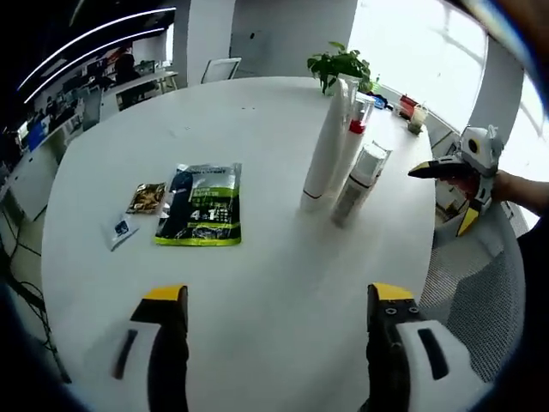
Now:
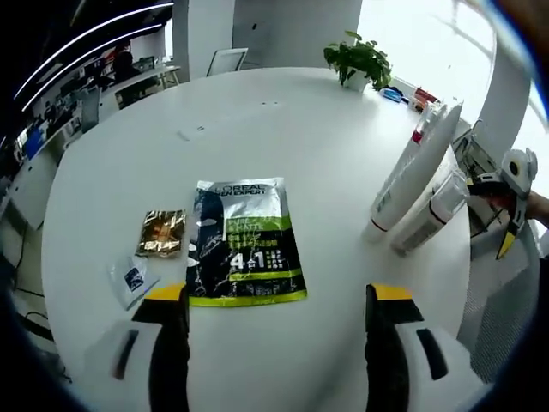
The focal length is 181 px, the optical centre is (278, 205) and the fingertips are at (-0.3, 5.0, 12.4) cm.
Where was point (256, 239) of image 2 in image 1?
[211, 201]
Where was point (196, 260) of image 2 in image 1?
[168, 214]
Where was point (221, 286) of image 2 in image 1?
[181, 231]
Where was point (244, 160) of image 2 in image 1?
[215, 151]
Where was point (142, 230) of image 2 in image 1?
[134, 196]
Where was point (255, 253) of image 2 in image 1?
[208, 210]
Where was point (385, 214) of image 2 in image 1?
[311, 182]
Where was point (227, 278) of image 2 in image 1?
[186, 226]
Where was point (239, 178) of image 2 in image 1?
[209, 163]
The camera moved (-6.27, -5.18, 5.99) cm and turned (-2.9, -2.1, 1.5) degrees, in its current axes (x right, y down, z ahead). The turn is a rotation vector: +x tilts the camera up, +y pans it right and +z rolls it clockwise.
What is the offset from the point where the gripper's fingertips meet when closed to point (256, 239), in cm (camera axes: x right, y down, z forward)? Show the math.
In image 1: (211, 201)
Lens distortion: small
Corrected for the turn = (211, 201) rotated by (2.9, 2.1, -1.5) degrees = (218, 194)
Disparity in y = 194 - 239 = -45 px
Pixels from centre = 194 - 205 = -11 px
Depth = (focal length · move down - pixels from centre · move ahead) / disparity = (181 · (-5.18) - (-11) · 5.99) / (-45) = (-937.58 - (-65.89)) / (-45) = -871.69 / (-45) = 19.4 cm
Right of the camera ≈ -2.3 cm
Down from the camera ≈ 3.8 cm
From the fingertips = (right, down, depth) - fingertips = (-2.3, 3.8, 19.4) - (-0.3, 5.0, 12.4) = (-2.0, -1.2, 7.0) cm
Would the fingertips close on that exact spot? no
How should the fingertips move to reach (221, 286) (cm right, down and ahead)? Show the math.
In image 1: (181, 231)
Lens distortion: too large to triangulate
Estimated depth ≈ 15.6 cm
Right of the camera ≈ -5.4 cm
Down from the camera ≈ 7.8 cm
From the fingertips = (right, down, depth) - fingertips = (-5.4, 7.8, 15.6) - (-0.3, 5.0, 12.4) = (-5.1, 2.8, 3.2) cm
Would the fingertips close on that exact spot? no
